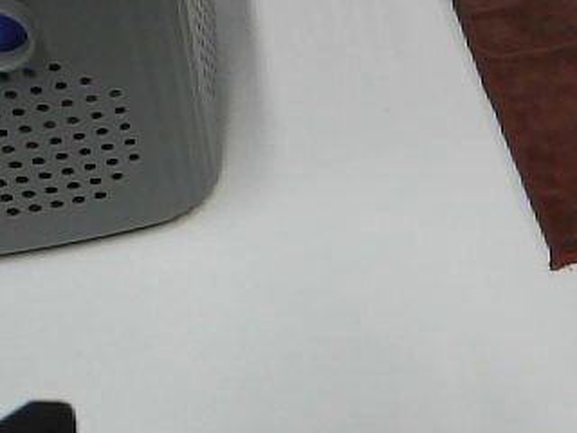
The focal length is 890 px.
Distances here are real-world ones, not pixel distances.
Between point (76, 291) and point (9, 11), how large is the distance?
159 millimetres

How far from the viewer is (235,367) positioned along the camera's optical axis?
429 mm

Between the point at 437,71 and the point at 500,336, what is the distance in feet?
0.670

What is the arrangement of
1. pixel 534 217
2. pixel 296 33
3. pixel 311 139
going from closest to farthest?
pixel 534 217 → pixel 311 139 → pixel 296 33

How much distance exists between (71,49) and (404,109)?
22.4 cm

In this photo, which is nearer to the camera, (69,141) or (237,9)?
(69,141)

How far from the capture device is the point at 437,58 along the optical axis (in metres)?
0.573

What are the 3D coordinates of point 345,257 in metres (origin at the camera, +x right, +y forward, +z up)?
(0.030, 0.469, -0.021)

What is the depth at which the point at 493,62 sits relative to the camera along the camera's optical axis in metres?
0.563

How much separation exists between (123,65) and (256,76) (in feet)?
0.601

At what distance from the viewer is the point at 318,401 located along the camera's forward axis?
1.353 feet

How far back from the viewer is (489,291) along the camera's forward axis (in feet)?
1.460

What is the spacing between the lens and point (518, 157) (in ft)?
1.656

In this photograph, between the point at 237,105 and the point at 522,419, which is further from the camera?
the point at 237,105

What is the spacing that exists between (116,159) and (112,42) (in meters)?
0.071

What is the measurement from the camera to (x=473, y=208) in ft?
1.585

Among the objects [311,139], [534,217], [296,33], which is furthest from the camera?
[296,33]

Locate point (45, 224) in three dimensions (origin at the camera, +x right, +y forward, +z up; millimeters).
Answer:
(-122, 469, -4)

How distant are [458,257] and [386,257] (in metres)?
0.038

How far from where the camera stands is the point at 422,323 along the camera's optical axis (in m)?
0.436

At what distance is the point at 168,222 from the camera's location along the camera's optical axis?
19.47 inches

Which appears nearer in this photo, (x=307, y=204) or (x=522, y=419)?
(x=522, y=419)

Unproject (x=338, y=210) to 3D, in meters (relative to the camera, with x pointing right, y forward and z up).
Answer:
(0.027, 0.492, 0.004)
